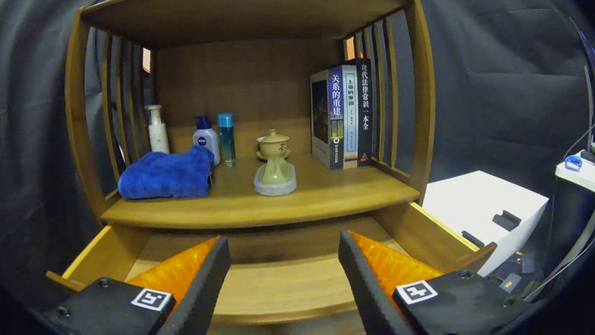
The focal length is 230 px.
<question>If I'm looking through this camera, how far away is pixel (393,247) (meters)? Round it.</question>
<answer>0.40</answer>
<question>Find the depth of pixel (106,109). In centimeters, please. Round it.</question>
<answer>30</answer>
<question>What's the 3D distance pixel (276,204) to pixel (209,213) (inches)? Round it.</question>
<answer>4</answer>
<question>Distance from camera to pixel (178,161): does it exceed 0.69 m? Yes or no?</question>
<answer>No</answer>
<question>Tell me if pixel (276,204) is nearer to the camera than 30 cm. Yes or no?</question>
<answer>No</answer>
